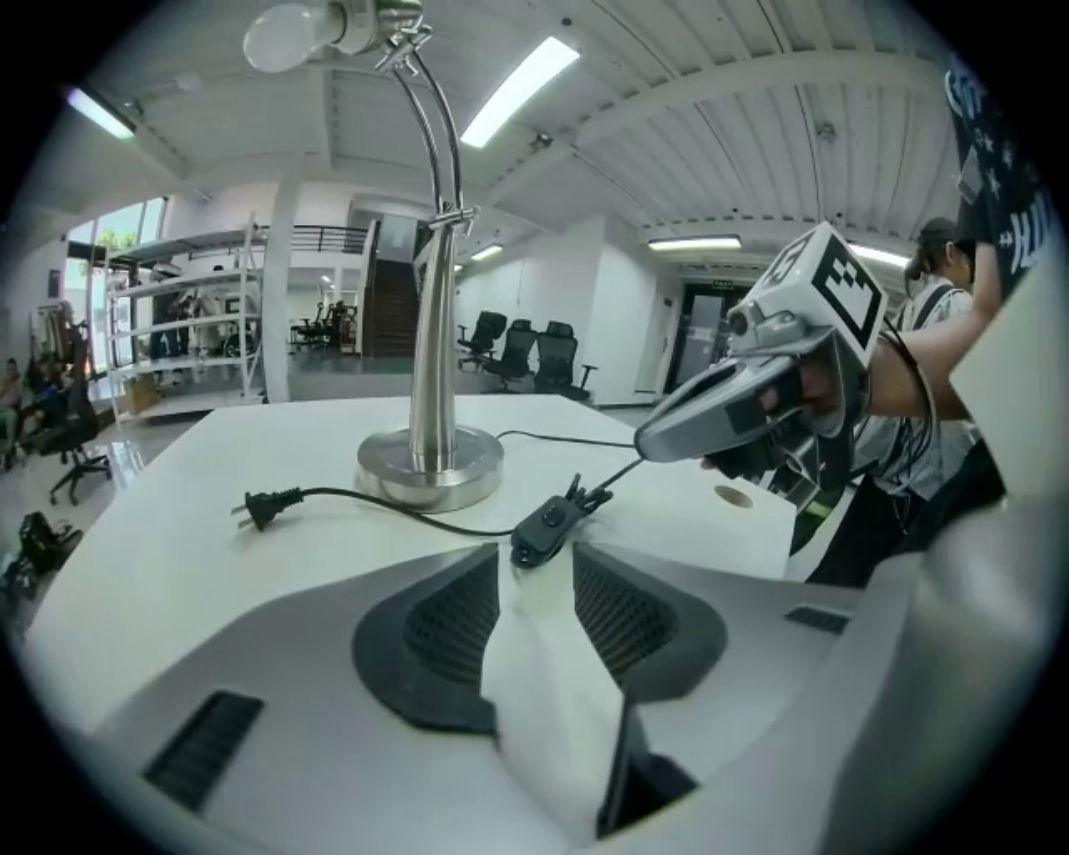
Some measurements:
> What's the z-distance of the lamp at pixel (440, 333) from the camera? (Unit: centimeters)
Close to 20.8 centimeters.
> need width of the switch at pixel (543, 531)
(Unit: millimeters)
I'd estimate 28 millimeters.
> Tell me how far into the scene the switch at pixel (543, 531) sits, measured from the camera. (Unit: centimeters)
15.1 centimeters or so.
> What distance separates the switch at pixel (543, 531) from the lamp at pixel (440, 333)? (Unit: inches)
About 7.2 inches, straight-line.
